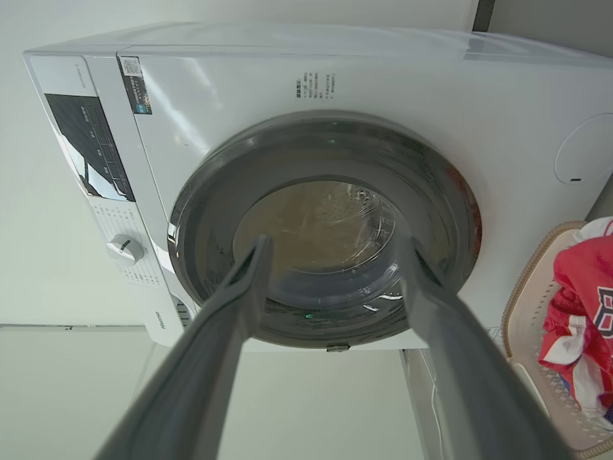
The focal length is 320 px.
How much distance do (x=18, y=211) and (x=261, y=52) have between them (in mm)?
1268

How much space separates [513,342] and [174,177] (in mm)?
632

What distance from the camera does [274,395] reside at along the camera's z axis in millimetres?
1345

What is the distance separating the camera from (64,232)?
121.8cm

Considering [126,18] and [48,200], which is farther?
[48,200]

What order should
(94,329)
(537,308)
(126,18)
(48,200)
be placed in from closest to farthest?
(537,308), (126,18), (48,200), (94,329)

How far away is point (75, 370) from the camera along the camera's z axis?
1422mm

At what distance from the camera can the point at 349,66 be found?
36.0 centimetres

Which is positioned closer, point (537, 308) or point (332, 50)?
point (332, 50)

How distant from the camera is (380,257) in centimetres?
60.7

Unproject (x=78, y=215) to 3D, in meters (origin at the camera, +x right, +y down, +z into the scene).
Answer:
(-0.817, -0.052, 1.171)

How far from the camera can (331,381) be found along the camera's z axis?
1389mm

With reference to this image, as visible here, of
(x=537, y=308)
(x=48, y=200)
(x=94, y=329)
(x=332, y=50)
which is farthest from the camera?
(x=94, y=329)

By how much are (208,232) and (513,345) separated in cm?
56.2

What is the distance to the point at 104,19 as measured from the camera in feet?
2.638

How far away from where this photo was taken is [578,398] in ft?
1.419

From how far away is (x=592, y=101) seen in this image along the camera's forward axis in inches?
15.01

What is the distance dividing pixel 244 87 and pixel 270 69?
3.8 centimetres

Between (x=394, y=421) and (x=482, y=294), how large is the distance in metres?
0.914

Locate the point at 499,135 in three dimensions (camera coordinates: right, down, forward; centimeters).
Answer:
(26.4, -13.0, 40.9)

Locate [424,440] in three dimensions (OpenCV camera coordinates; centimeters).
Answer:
(46.1, 82.9, 119.6)

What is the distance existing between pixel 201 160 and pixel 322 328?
1.302ft

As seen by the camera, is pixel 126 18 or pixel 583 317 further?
pixel 126 18
